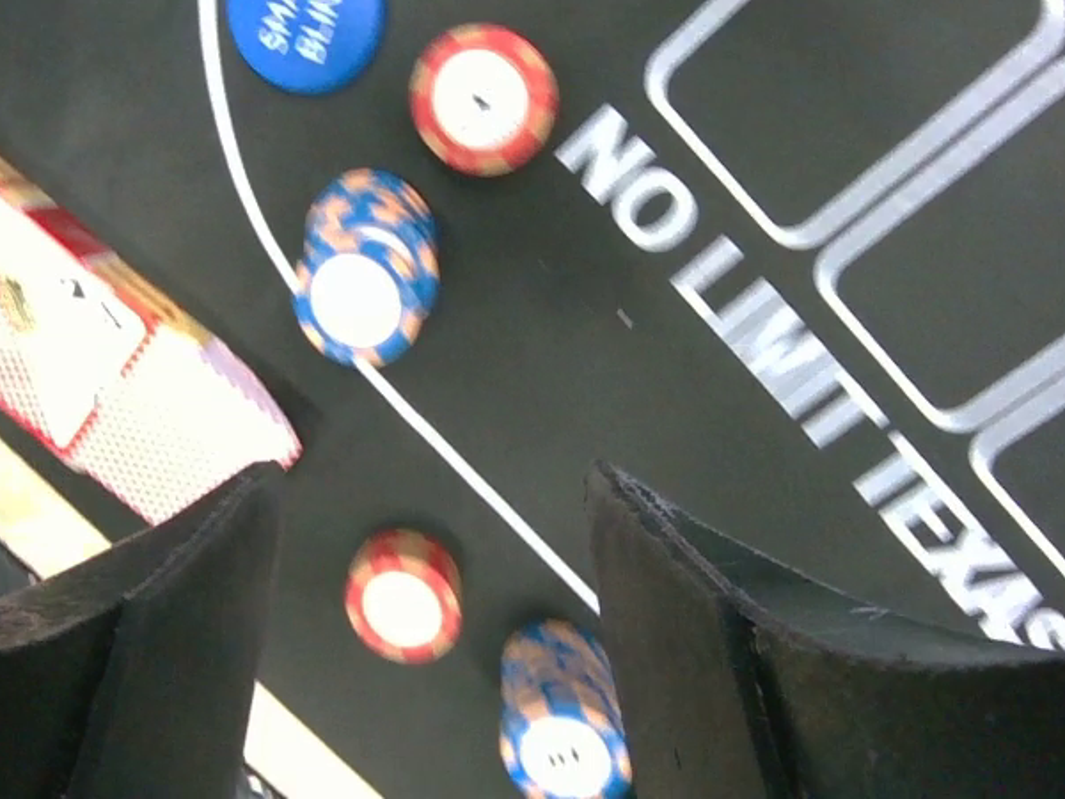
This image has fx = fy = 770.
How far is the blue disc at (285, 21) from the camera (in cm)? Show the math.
Physical span: about 4.9 cm
Endpoints: (228, 21), (384, 21)
Span in the image = 384 - 228 = 156 px
Distance from the camera = focal length * physical span / span in the image = 770 * 4.9 / 156 = 24.2 cm
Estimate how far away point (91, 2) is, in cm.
24.6
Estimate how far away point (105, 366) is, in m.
0.259
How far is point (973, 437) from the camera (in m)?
0.243
